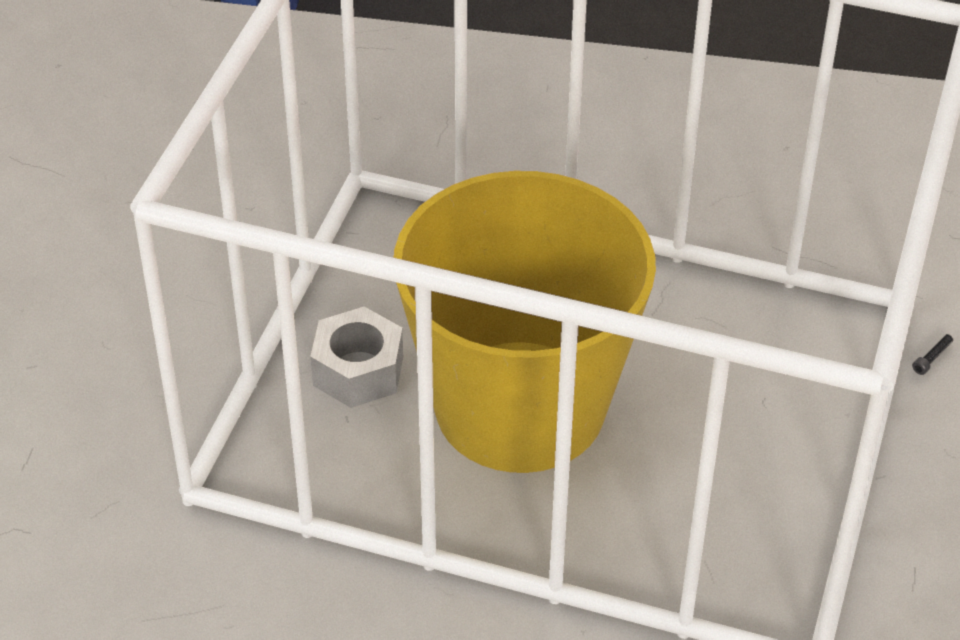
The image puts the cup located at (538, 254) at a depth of 74.2 cm.
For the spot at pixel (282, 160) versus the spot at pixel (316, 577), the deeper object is the spot at pixel (282, 160).
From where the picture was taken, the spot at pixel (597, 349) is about 67.1 cm away.
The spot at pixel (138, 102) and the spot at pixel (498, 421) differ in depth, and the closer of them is the spot at pixel (498, 421).
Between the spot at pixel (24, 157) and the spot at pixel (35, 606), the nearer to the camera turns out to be the spot at pixel (35, 606).
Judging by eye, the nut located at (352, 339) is 76.4 cm from the camera.
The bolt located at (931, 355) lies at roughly 76.3 cm from the camera.
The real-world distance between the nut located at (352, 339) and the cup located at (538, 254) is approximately 8.0 cm.
